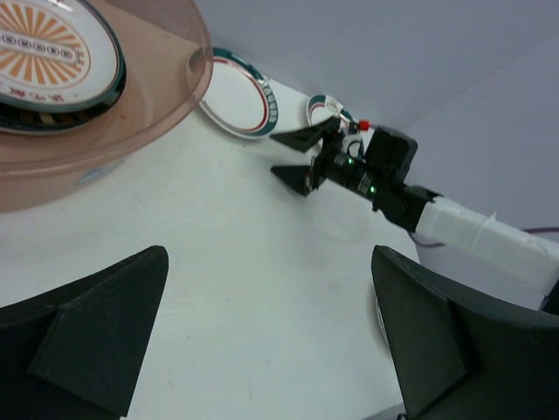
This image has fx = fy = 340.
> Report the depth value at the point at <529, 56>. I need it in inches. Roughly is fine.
32 in.
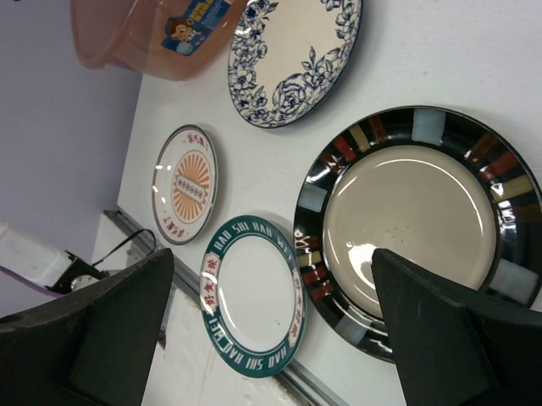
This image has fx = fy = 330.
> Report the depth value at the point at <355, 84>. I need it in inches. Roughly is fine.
14 in.
